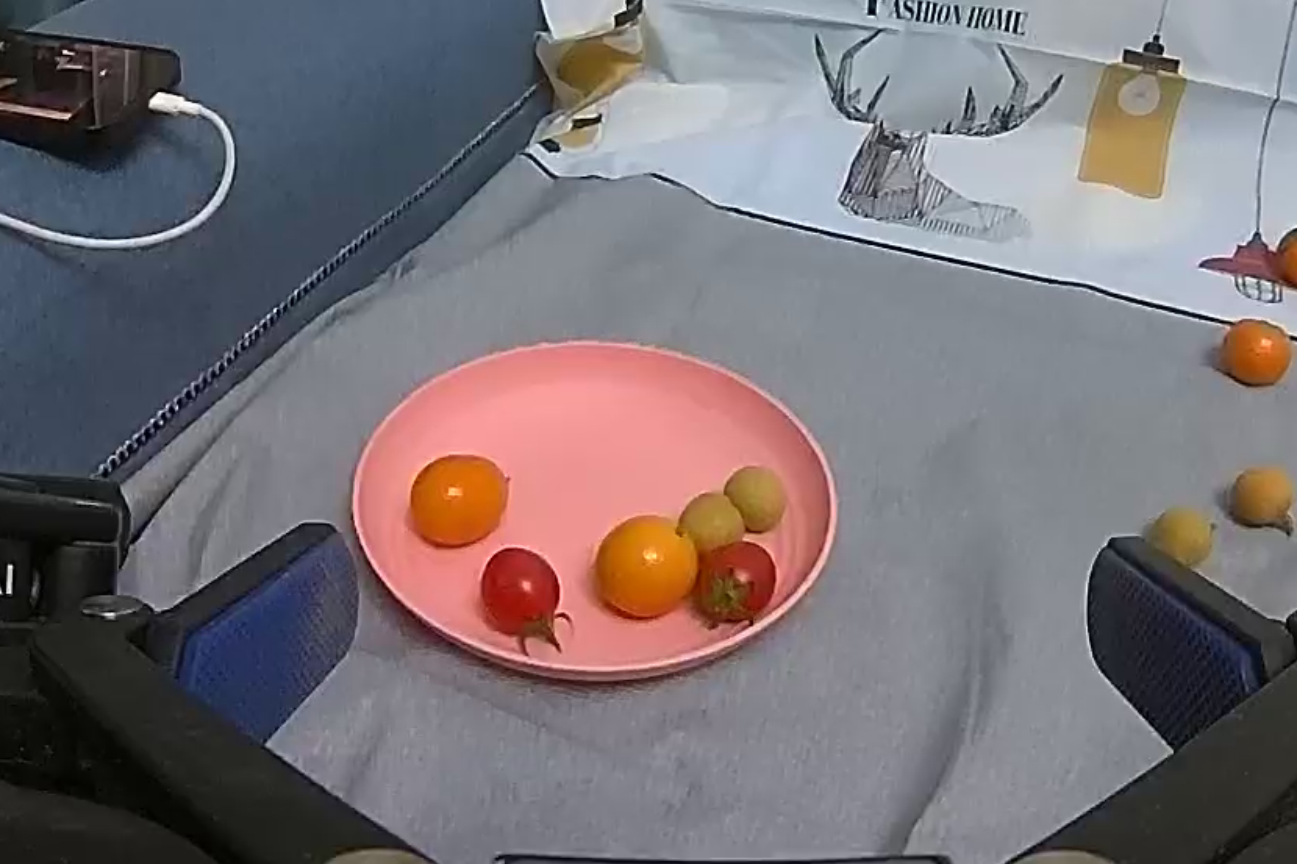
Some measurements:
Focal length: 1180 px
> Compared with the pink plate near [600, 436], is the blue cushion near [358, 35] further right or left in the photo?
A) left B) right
A) left
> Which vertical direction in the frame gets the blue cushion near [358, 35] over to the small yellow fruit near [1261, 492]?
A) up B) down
B) down
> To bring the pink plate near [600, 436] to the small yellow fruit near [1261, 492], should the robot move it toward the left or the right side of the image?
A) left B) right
B) right
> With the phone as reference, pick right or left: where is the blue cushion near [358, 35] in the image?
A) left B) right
B) right
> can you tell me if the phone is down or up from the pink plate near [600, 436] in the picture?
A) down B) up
B) up
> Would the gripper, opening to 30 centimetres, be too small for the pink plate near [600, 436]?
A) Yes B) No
B) No
